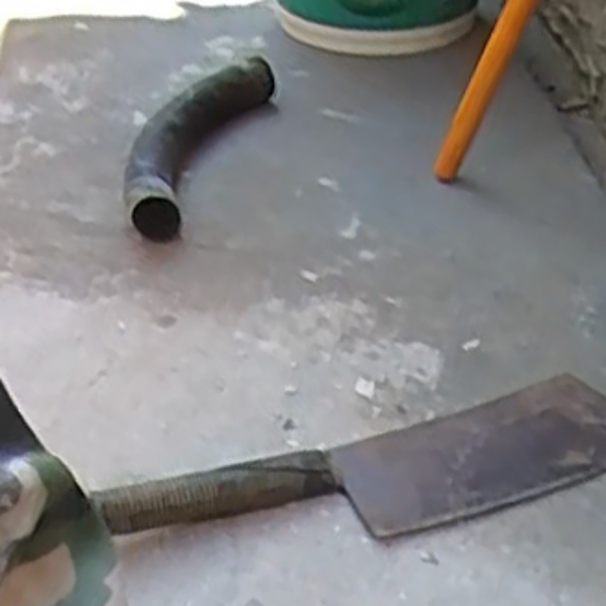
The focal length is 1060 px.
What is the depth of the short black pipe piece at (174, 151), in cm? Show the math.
Endpoints: (259, 55), (136, 231)
True size ≈ 21.9 cm
Apparent size = √((259 - 136)² + (231 - 55)²) = 215 px
Distance from the camera = focal length · true size / apparent size = 1060 · 21.9 / 215 = 108.0 cm
